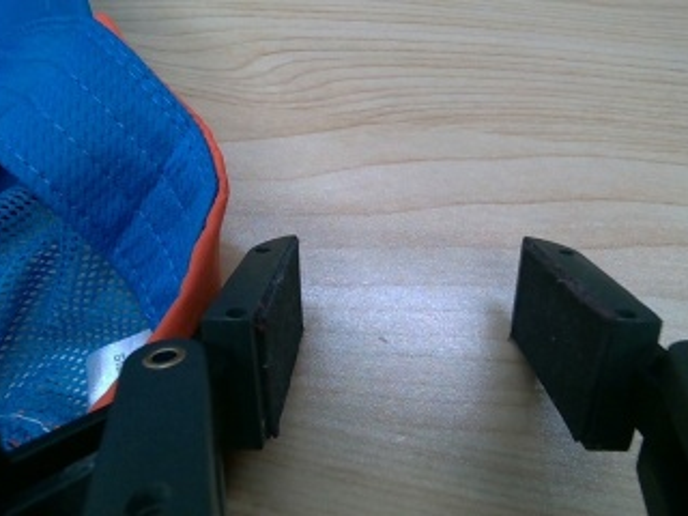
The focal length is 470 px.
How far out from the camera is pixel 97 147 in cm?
9.3

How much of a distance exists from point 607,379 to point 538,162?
82 mm

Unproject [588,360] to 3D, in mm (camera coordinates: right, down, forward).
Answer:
(37, 16, 69)

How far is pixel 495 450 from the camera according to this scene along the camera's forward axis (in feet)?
0.320

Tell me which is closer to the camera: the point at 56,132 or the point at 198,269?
the point at 198,269

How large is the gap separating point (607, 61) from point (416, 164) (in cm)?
8.0

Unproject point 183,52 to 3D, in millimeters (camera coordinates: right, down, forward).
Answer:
(-54, -69, 161)

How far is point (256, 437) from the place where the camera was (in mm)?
70

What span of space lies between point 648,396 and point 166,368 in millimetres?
66

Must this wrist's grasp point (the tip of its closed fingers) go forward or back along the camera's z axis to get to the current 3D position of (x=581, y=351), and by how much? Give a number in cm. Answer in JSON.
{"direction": "back", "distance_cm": 4.1}

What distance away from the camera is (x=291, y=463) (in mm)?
98

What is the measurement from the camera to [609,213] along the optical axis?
0.406 feet

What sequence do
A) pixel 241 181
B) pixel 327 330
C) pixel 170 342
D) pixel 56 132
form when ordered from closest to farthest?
pixel 170 342 → pixel 56 132 → pixel 327 330 → pixel 241 181

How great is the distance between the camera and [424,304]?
0.375 feet

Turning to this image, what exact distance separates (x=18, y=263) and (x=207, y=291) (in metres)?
0.064

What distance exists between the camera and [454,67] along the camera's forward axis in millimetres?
153

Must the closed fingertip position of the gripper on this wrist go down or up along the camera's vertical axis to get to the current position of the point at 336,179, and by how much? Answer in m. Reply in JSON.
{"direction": "up", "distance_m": 0.029}

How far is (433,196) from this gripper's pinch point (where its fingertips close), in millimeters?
31

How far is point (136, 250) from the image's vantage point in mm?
100

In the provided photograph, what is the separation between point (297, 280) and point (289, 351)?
16mm

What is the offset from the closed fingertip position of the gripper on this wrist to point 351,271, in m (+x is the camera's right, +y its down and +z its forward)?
(-0.013, -0.003, 0.008)

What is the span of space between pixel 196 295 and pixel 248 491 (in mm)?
49

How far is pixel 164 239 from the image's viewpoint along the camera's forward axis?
0.100 m

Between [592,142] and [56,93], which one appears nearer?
[56,93]

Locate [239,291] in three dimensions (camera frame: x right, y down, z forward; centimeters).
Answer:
(-1.6, 0.5, 7.4)

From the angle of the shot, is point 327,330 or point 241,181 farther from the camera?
point 241,181

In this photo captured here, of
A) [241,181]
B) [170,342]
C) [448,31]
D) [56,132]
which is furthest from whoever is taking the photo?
[448,31]
